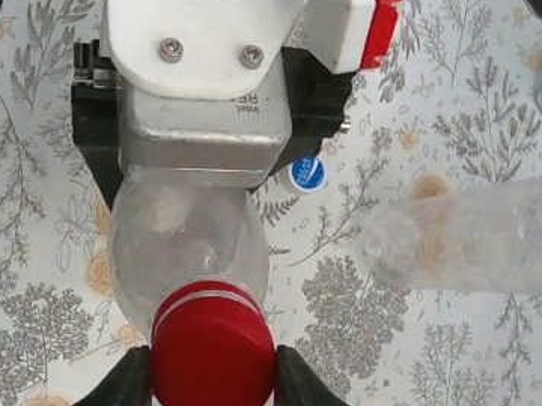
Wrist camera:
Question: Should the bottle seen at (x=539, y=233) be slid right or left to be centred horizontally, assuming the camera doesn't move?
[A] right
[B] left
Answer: [B]

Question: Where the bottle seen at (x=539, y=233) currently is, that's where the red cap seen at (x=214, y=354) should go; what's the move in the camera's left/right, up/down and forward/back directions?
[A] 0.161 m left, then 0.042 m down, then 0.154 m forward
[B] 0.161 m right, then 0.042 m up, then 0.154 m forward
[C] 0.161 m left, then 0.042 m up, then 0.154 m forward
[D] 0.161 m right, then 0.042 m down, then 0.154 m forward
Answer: [B]

